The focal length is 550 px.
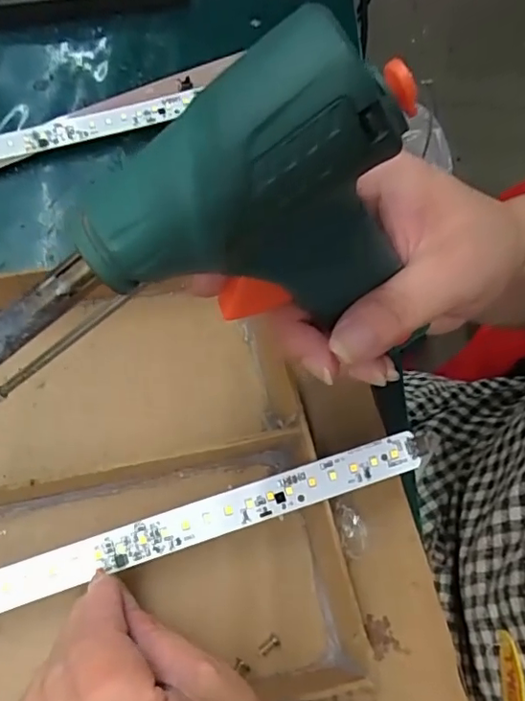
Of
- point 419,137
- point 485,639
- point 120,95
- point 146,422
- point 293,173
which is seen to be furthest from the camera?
point 419,137

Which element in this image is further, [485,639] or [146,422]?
[146,422]

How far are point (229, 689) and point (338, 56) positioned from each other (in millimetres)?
192

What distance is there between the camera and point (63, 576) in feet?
0.704

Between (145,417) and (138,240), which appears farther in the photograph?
(145,417)

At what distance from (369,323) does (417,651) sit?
168 millimetres

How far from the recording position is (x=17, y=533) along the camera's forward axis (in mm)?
244

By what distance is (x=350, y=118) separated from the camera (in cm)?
14.6

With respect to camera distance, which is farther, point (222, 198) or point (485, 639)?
point (485, 639)

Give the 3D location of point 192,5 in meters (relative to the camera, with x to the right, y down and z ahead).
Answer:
(-0.053, -0.232, 0.413)

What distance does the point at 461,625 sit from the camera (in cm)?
29.3

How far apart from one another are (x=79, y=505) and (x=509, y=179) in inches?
64.53

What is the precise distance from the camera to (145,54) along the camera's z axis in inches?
15.60

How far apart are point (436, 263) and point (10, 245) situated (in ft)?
0.777

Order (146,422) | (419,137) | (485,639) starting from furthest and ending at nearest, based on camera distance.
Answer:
(419,137) > (146,422) > (485,639)

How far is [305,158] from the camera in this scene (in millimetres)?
148

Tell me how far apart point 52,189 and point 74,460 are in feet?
0.566

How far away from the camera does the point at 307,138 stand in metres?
0.145

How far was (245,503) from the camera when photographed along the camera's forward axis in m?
0.240

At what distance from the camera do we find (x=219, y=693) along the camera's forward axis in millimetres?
175

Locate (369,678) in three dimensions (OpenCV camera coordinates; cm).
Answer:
(4.4, 13.9, 22.1)

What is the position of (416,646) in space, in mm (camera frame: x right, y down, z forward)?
(73, 145, 260)
